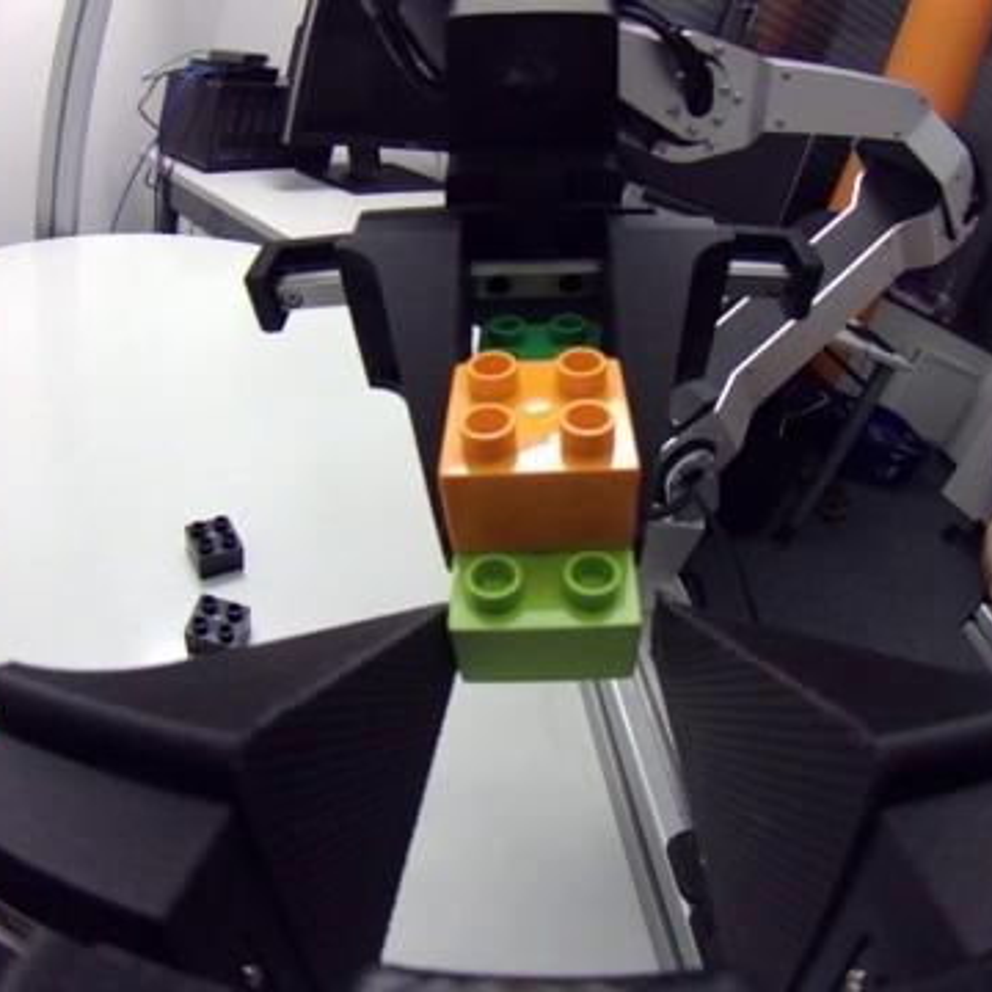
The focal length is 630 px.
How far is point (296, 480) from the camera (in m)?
0.444
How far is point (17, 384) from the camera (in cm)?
40.2
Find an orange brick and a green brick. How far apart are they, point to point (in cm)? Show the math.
Orange brick: pixel (541, 439), depth ≈ 10.2 cm
Green brick: pixel (546, 607), depth ≈ 9.1 cm
Gap across the image ≈ 2.5 cm
Depth gap = 10.2 - 9.1 = 1.1 cm
Distance = √(gap across the image² + depth gap²) = √(2.5² + 1.1²) = 2.7 cm
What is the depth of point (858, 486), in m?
2.462
